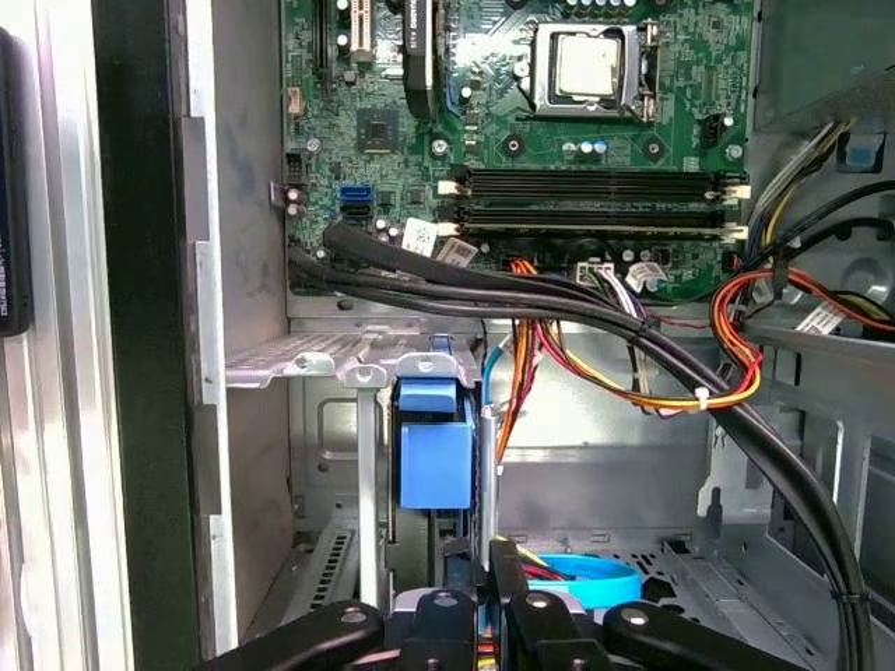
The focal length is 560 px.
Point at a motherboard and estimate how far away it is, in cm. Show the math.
Location: (564, 136)
Endpoints: (285, 150), (744, 150)
Apparent span = 744 - 285 = 459 px
Physical span ≈ 24.2 cm
Distance = focal length × physical span / apparent span = 560 × 24.2 / 459 = 29.5 cm
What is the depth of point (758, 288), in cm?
29.2
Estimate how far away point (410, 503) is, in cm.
16.6
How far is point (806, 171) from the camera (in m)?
0.278
